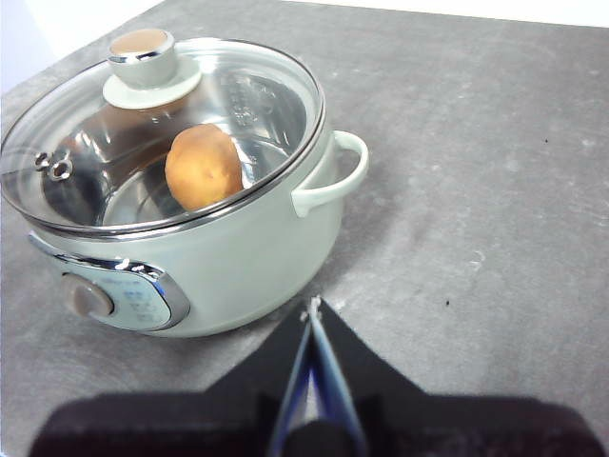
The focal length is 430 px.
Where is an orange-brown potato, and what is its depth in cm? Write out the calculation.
Pixel: (204, 167)
Endpoints: (166, 178), (237, 154)
Span in pixels = √((237 − 166)² + (178 − 154)²) = 75 px
Physical span ≈ 6.1 cm
Distance = focal length × physical span / span in pixels = 430 × 6.1 / 75 = 35.0 cm
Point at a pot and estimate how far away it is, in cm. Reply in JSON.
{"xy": [246, 256], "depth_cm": 28.4}
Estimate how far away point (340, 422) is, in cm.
8.6
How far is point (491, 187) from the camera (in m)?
0.427
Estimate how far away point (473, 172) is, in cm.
44.5
